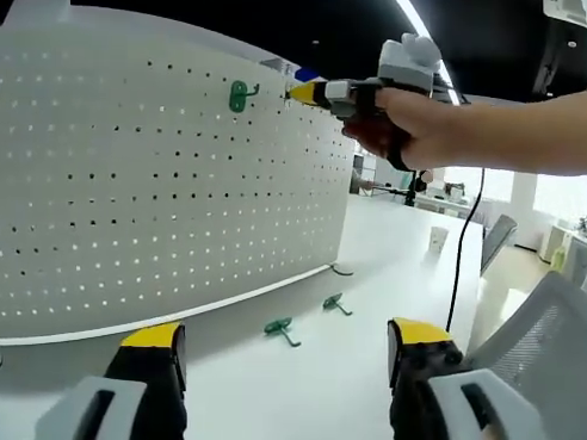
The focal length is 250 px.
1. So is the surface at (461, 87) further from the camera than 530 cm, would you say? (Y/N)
N
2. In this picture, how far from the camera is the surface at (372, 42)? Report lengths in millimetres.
Approximately 2671 mm.
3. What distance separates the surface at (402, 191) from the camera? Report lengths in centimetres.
Close to 214.7 cm.
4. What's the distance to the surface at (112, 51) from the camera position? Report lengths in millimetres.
Somewhere near 170 mm.
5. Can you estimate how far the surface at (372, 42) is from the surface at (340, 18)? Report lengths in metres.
About 0.696 m.
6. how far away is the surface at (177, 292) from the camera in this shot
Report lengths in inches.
Close to 12.4 in.
